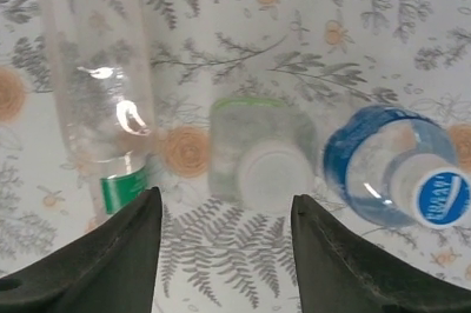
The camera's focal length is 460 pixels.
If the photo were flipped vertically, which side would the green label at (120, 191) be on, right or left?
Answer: left
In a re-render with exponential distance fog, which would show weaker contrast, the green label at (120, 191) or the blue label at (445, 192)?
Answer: the green label
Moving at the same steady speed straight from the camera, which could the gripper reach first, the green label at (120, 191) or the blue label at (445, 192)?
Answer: the blue label
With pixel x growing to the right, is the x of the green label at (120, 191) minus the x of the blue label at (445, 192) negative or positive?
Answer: negative
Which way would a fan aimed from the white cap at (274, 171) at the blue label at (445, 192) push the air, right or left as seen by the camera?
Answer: right
